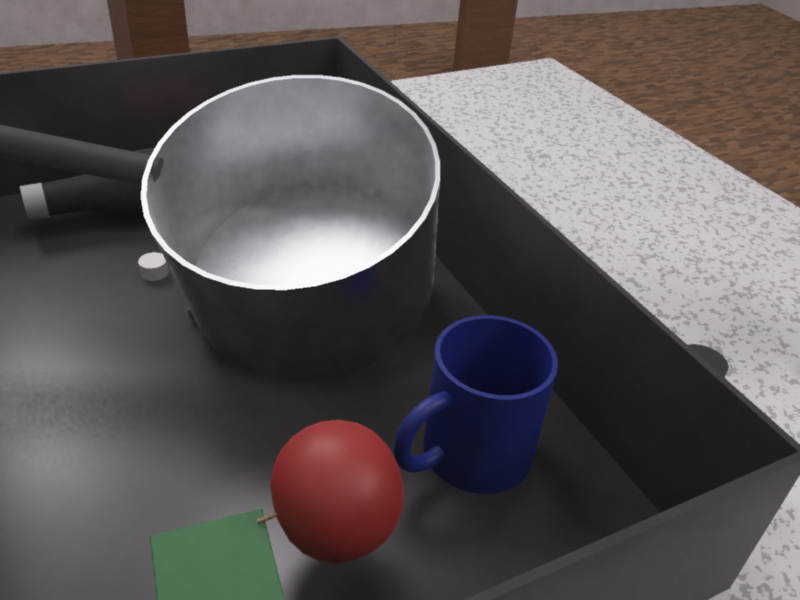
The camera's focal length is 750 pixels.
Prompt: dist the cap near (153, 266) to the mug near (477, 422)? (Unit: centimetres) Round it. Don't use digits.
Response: Thirty-three centimetres

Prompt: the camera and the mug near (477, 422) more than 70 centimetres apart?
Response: Nope

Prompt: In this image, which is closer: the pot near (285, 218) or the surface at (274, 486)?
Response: The surface at (274, 486)

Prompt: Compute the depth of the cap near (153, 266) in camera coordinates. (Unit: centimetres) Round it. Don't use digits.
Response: Sixty-two centimetres

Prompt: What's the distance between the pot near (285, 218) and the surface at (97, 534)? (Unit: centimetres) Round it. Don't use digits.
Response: Twenty-nine centimetres

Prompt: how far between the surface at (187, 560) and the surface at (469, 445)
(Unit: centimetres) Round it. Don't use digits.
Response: Seventeen centimetres

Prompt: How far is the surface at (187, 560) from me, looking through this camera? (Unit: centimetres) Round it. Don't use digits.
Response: Thirty-seven centimetres

